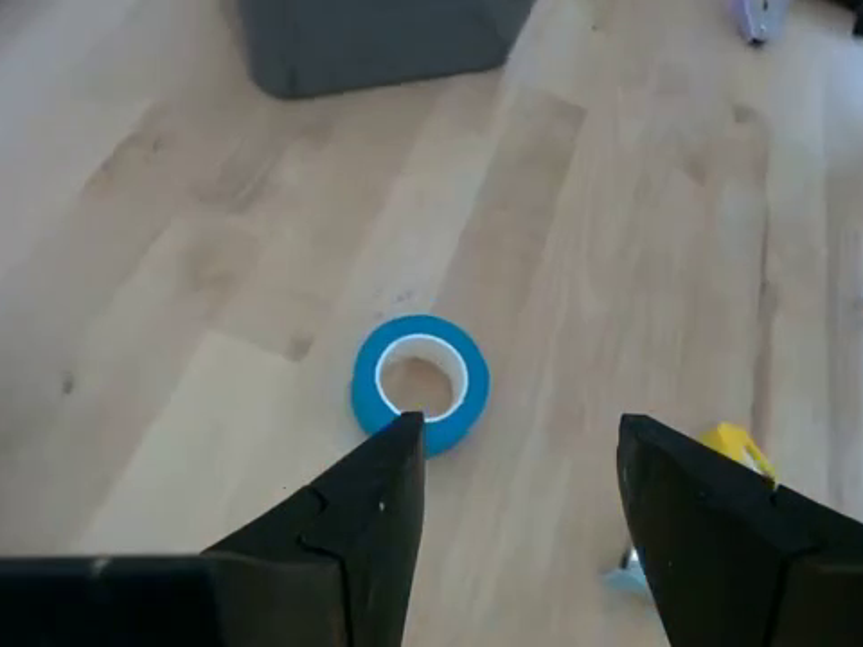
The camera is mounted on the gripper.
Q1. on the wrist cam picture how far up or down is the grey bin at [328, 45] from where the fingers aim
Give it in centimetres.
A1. Up by 9.4 cm.

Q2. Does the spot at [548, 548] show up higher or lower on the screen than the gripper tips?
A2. Lower.

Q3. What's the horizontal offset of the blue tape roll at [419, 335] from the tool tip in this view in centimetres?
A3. Left by 3.1 cm.

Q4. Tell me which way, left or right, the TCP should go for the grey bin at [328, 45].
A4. Left.

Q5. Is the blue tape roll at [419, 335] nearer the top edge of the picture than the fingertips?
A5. Yes.

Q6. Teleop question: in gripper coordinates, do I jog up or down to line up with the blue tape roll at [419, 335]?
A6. Down.

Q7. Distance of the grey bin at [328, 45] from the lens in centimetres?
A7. Around 32.3 cm.

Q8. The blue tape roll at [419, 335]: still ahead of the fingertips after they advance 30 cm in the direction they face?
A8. No.

